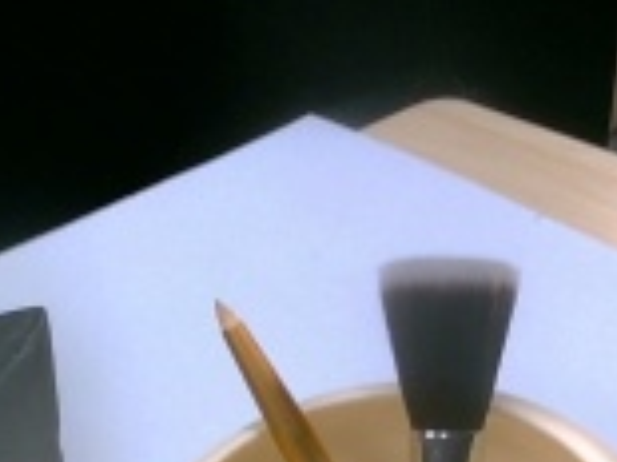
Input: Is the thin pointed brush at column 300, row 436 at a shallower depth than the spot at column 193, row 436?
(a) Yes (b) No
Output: (a)
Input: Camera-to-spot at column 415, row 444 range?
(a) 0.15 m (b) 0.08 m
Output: (a)
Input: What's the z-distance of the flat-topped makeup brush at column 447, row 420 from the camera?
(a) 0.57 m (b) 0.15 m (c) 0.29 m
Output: (b)
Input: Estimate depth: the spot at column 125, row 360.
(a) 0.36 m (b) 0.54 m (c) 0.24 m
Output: (a)
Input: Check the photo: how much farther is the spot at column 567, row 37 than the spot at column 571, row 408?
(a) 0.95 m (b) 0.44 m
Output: (a)
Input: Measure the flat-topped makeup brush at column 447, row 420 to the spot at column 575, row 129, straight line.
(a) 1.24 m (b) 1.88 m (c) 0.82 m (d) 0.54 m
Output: (a)
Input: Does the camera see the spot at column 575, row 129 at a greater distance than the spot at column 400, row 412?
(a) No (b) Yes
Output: (b)
